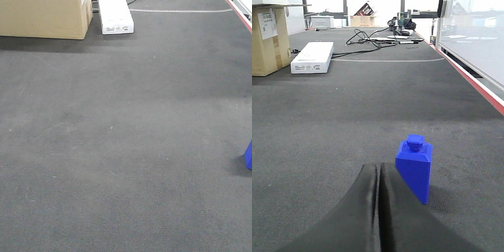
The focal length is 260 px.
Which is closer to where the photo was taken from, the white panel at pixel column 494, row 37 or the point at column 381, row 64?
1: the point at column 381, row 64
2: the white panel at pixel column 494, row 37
2: the white panel at pixel column 494, row 37
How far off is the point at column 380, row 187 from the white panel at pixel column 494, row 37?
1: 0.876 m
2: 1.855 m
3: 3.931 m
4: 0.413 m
1: 0.876 m
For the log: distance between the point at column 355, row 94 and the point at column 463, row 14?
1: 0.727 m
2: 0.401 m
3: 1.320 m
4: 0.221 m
1: 0.727 m
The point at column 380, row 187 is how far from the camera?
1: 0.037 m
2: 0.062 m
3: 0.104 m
3: 0.104 m
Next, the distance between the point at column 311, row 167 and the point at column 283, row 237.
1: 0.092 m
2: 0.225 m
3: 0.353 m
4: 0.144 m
4: 0.144 m
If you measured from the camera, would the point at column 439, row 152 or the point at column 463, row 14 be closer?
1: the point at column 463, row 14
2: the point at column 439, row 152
2: the point at column 439, row 152
